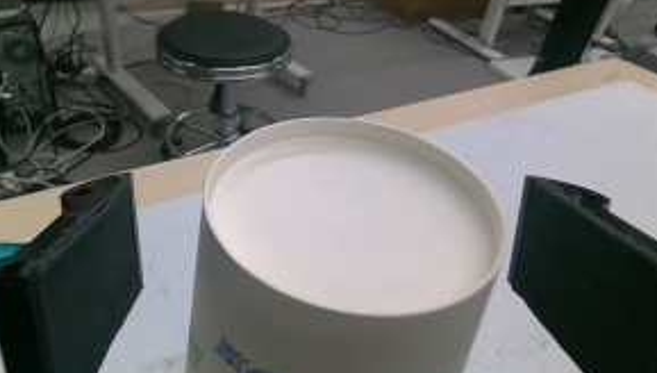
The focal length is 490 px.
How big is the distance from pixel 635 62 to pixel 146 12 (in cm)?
203.5

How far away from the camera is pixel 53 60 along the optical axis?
64.06 inches

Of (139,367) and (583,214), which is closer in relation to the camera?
(583,214)

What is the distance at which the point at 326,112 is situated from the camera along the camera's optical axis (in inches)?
67.27

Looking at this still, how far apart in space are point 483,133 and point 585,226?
0.420 meters

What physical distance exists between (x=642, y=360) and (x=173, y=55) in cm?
109.6

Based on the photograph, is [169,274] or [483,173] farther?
[483,173]

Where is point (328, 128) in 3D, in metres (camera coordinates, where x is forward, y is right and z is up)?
(0.108, 0.000, 0.013)

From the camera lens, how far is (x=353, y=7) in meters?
2.614

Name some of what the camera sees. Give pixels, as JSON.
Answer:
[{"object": "top cup", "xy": [346, 301]}]

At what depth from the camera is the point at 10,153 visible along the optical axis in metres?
1.292

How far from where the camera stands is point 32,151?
1.322 meters

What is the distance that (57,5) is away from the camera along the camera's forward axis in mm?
2185

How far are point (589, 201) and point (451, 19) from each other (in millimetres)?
2655

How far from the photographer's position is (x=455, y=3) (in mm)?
2547

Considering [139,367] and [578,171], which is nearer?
[139,367]

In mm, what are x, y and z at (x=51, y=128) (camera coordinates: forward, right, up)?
(1413, -838, 176)

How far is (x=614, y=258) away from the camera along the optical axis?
0.079 metres
